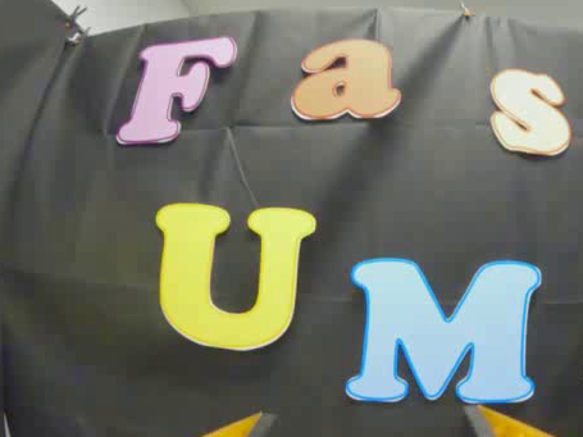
Out of the spot at pixel (296, 401) and the spot at pixel (68, 54), closest to the camera is the spot at pixel (296, 401).
The spot at pixel (191, 53) and the spot at pixel (296, 401) sit about 100.3 centimetres from each other.
The nearer to the camera, of the spot at pixel (182, 148) and the spot at pixel (558, 355), is the spot at pixel (558, 355).
Of the spot at pixel (191, 53) and the spot at pixel (518, 197), the one nearer the lens is the spot at pixel (518, 197).
The distance between the lens and the spot at pixel (285, 306) is 78.5 centimetres.
Straight-line distance, the spot at pixel (285, 306) to the spot at pixel (518, 197): 53.3 centimetres.
The spot at pixel (68, 54) and the spot at pixel (182, 148) sit about 67.1 centimetres from each other.
